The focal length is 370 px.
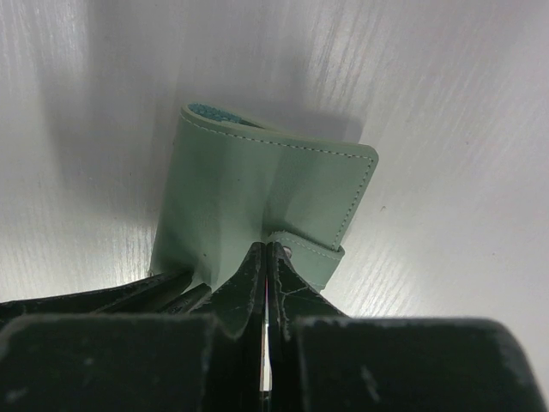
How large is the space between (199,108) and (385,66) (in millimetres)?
69

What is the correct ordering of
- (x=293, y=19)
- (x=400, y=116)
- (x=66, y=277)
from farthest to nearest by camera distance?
1. (x=66, y=277)
2. (x=400, y=116)
3. (x=293, y=19)

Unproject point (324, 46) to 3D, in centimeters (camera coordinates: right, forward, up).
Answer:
(1.7, 12.9, 5.5)

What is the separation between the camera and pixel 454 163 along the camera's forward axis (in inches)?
6.17

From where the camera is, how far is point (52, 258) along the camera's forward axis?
18.2cm

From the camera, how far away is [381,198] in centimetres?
16.6

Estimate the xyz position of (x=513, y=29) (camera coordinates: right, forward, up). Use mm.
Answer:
(82, 127, 61)

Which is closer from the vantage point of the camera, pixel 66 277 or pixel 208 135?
pixel 208 135

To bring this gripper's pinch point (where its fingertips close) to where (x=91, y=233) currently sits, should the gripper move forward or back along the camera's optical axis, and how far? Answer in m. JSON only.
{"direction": "forward", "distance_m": 0.024}

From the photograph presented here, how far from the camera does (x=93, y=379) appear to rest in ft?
0.100

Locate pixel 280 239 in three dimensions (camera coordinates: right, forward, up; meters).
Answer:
(0.002, 0.162, -0.015)

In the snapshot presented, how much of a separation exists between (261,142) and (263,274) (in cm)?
5.3

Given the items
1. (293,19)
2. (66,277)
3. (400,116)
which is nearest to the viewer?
(293,19)

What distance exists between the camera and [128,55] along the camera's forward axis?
0.424ft

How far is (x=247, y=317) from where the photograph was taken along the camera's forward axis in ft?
0.248

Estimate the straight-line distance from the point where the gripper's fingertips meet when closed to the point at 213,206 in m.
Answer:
0.029

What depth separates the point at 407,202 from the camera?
0.548ft

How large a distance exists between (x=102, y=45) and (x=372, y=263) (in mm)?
152

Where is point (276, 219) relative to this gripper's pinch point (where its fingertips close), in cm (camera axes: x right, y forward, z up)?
(0.4, 1.0, 1.2)

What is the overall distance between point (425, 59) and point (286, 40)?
1.97 inches

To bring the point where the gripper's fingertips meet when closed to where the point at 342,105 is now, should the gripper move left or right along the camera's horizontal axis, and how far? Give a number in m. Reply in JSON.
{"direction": "right", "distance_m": 0.029}

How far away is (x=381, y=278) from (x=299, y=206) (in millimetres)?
72

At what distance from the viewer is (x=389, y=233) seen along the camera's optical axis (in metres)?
0.178

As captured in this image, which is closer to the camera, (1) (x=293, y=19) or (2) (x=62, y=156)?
(1) (x=293, y=19)

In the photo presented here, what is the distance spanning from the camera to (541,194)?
16.7 centimetres

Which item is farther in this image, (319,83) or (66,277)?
(66,277)

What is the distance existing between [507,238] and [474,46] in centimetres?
9.8
